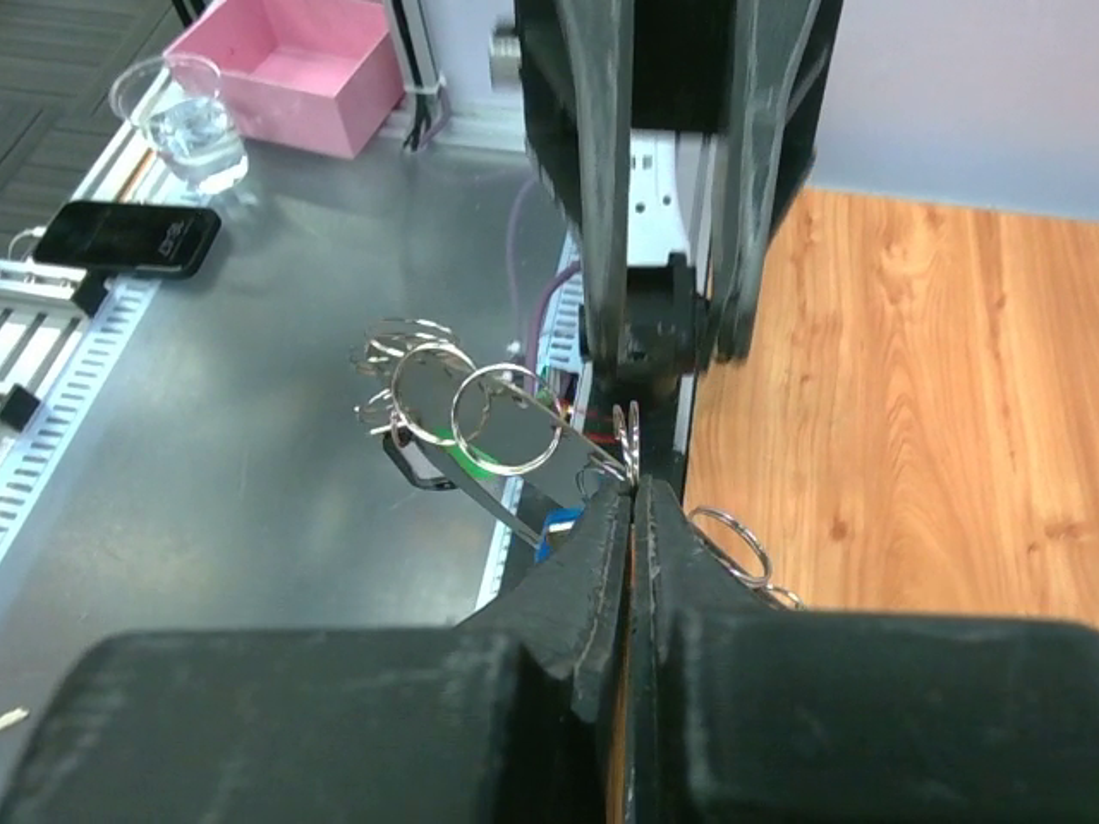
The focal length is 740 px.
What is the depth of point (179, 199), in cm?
67.8
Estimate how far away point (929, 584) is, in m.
0.518
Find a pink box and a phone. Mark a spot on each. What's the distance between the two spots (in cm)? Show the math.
Pink box: at (303, 52), depth ≈ 77.9 cm
Phone: at (110, 239), depth ≈ 63.9 cm
Gap across the image ≈ 25.5 cm
Depth gap = 77.9 - 63.9 = 14.0 cm
Total distance = √(gap across the image² + depth gap²) = √(25.5² + 14.0²) = 29.1 cm
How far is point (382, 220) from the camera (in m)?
0.673
